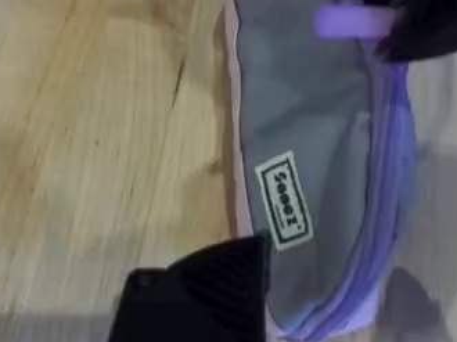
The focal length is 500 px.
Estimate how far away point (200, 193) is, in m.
0.271
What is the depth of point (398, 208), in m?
0.204
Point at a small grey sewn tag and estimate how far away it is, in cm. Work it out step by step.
Pixel: (290, 218)
Edges: (272, 158), (296, 244)
Apparent size = √((296 − 272)² + (244 − 158)²) = 89 px
Real size ≈ 4.1 cm
Depth = focal length × real size ÷ apparent size = 500 × 4.1 ÷ 89 = 23.0 cm
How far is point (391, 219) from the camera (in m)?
0.203
